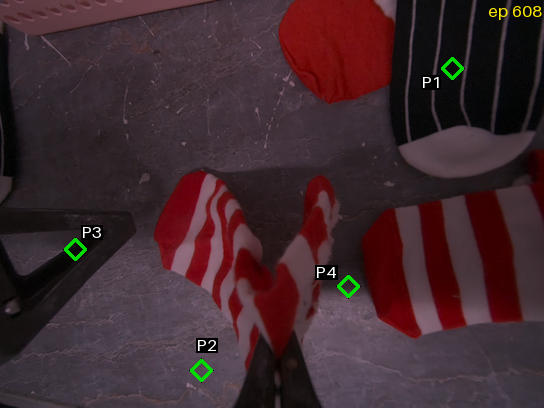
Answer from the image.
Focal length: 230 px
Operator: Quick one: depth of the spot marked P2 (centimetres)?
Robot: 18.6 cm
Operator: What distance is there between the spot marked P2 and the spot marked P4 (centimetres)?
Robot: 13.3 cm
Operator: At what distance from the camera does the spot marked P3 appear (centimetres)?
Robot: 13.2 cm
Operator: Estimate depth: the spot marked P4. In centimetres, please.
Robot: 16.2 cm
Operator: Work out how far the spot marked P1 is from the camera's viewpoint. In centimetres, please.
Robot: 13.3 cm
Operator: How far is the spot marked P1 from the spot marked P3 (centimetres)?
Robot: 24.0 cm
